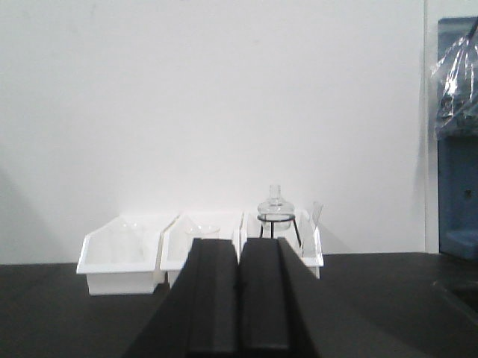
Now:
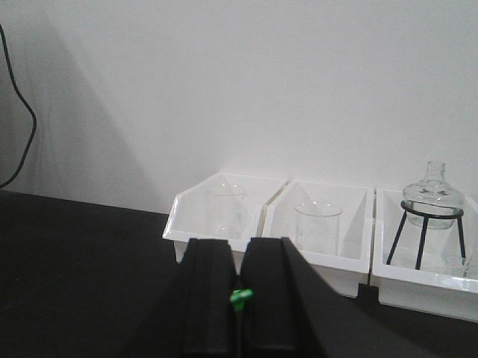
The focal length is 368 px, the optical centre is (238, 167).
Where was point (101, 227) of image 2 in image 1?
[9, 280]
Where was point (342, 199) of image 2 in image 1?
[221, 223]
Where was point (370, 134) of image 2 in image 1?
[235, 172]
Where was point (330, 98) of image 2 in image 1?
[203, 148]
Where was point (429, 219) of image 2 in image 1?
[275, 224]
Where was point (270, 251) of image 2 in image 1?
on the gripper
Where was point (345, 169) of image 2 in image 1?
[221, 200]
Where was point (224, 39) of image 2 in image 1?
[115, 107]
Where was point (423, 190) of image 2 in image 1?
[270, 205]
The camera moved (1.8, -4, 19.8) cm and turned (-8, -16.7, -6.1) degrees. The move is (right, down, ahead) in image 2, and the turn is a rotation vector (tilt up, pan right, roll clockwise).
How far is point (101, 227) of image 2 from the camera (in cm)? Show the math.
Match in image 1: (9, 280)
Lens distortion: small
Corrected for the turn = (9, 280) rotated by (8, 16.7, 6.1) degrees = (136, 200)
Shift in x = 136 - 101 = 35 px
Pixels from centre = 136 - 238 = -102 px
Depth = (focal length * move right - pixels from centre * move ahead) / shift = (368 * 1.8 - (-102) * 19.8) / 35 = (662.4 - (-2019.6)) / 35 = 2682 / 35 = 76.6 cm
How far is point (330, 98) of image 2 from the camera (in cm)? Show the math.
Match in image 1: (203, 148)
Lens distortion: small
Corrected for the turn = (203, 148) rotated by (8, 16.7, 6.1) degrees = (317, 97)
Shift in x = 317 - 330 = -13 px
Pixels from centre = 317 - 238 = 79 px
Depth = (focal length * move right - pixels from centre * move ahead) / shift = (368 * 1.8 - 79 * 19.8) / (-13) = (662.4 - 1564.2) / (-13) = -901.8 / (-13) = 69.4 cm
